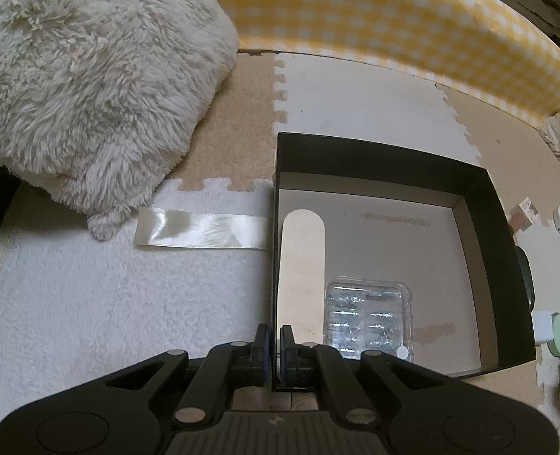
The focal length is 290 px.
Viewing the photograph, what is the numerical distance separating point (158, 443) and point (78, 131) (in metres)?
0.201

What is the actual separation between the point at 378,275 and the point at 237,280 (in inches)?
4.50

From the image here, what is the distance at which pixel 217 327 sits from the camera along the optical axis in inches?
7.80

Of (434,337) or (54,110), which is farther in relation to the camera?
(434,337)

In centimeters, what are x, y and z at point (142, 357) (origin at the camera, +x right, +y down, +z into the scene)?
(-10.2, 9.3, 18.0)

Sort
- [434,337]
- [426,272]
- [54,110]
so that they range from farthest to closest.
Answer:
[426,272] → [434,337] → [54,110]

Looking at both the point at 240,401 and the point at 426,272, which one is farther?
the point at 426,272

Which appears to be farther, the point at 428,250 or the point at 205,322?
the point at 428,250

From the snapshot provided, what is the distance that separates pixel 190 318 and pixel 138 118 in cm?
16.3

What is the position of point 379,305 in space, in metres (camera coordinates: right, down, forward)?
(0.078, 0.060, 0.211)

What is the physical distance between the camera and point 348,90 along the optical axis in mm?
371

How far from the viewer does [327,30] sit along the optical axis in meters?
0.383

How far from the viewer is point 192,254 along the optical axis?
22.5 cm

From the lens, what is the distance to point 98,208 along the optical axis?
0.204m

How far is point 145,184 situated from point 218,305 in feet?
0.395

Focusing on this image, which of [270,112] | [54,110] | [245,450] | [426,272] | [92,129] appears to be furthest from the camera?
[270,112]

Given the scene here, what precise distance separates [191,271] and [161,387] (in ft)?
0.526

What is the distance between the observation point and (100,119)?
174 mm

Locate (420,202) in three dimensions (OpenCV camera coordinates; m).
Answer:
(0.141, -0.028, 0.268)

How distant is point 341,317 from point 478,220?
0.165 metres

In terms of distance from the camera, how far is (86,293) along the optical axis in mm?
198

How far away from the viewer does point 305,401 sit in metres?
0.175

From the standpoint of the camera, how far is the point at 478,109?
0.416m
